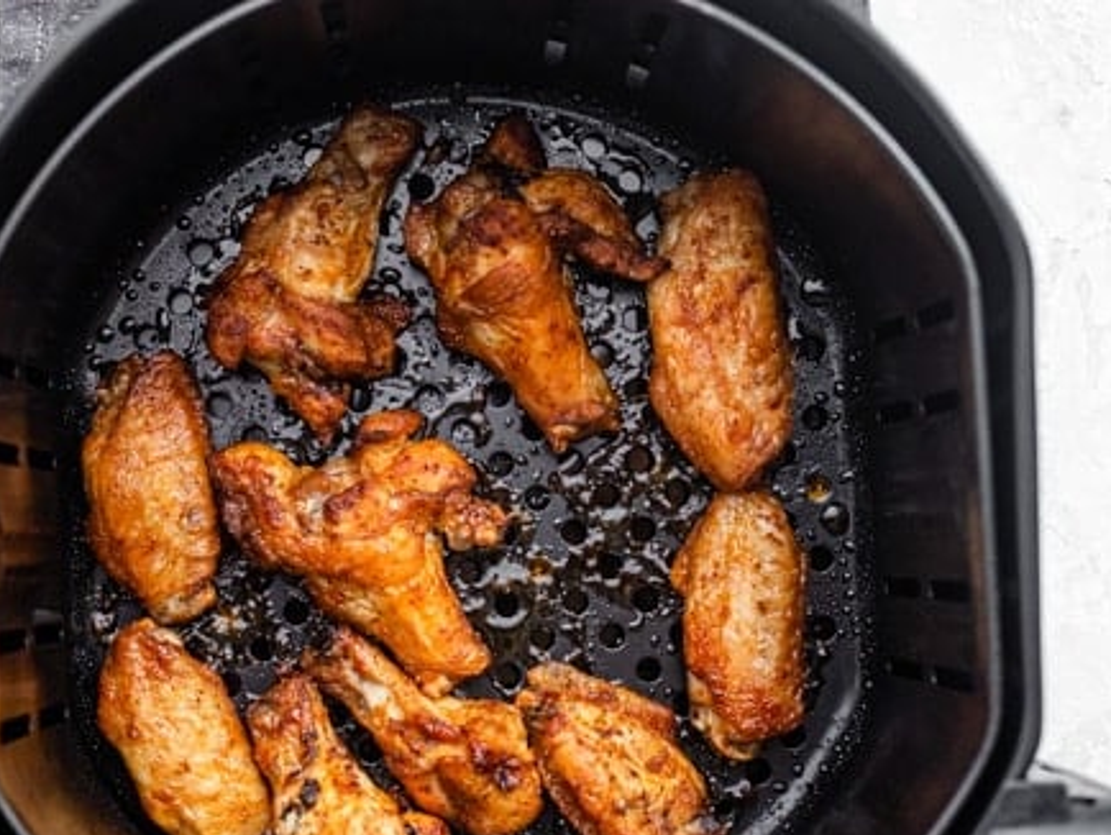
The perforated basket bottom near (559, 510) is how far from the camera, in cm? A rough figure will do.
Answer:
62cm.
